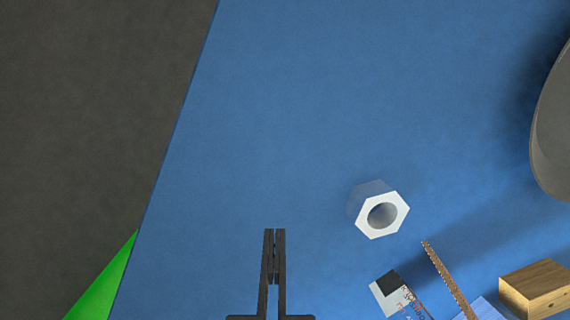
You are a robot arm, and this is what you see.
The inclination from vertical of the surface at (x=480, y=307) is 0°.
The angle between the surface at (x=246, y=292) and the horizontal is 0°.
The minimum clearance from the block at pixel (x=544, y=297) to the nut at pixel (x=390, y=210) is 19 centimetres.
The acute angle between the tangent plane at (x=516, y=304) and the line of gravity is 0°.
